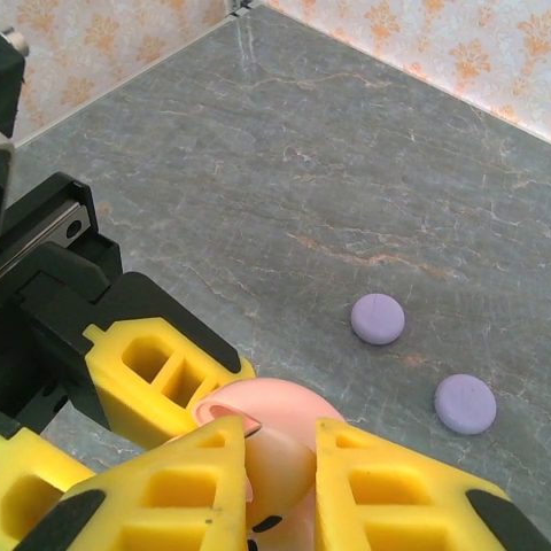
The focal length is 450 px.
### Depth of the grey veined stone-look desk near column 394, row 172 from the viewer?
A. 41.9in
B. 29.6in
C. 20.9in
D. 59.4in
C

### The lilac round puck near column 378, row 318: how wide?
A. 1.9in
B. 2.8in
A

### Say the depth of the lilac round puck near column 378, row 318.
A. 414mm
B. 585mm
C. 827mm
A

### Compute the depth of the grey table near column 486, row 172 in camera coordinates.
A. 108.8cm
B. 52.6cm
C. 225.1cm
B

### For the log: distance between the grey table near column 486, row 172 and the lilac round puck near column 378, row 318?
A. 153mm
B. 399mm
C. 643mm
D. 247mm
D

